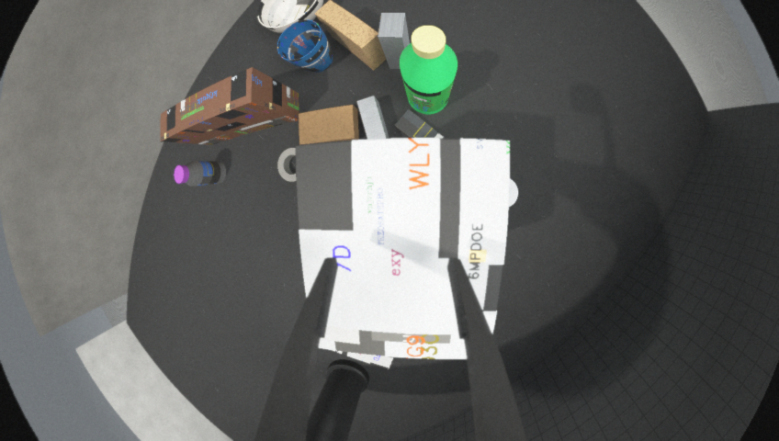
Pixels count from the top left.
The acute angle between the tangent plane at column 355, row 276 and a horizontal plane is 0°.
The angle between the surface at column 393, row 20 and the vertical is 90°.
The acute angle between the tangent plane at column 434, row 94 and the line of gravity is 0°.
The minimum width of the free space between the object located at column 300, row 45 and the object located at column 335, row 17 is 10 millimeters.
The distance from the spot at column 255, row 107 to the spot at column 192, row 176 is 186 millimeters.
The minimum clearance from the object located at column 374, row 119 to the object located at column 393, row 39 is 59 millimeters.
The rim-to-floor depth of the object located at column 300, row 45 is 74 millimeters.
